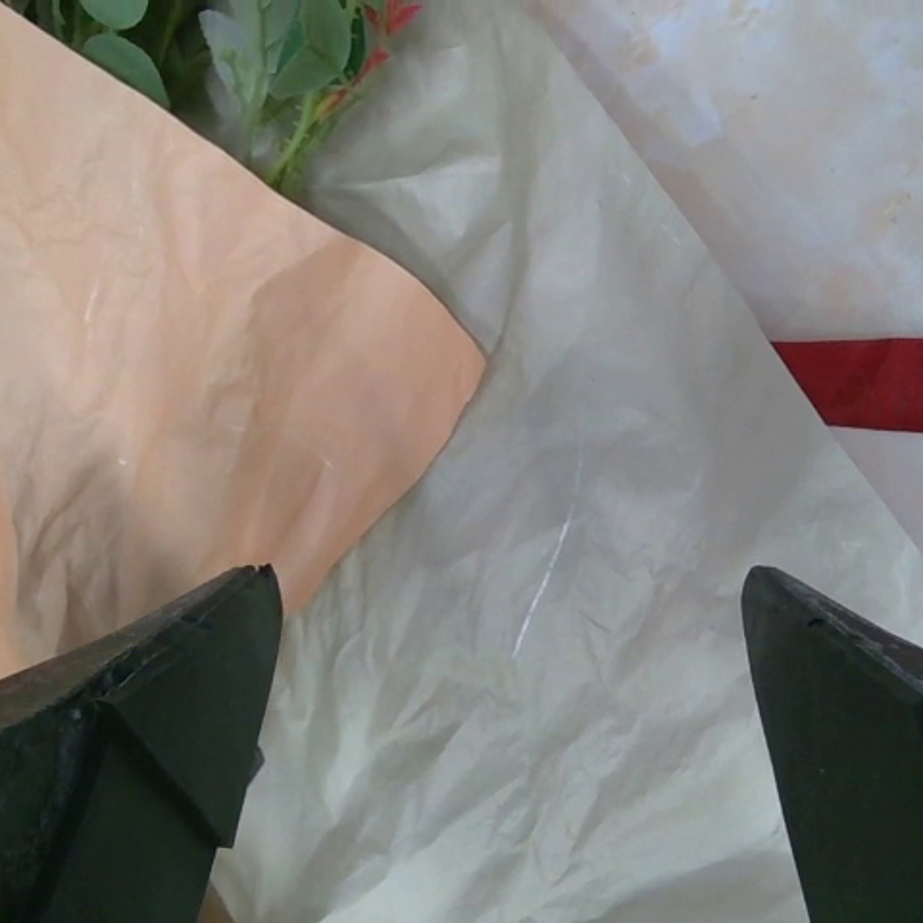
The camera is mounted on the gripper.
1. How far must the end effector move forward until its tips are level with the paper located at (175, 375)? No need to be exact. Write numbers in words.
eleven centimetres
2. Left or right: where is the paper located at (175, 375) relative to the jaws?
left
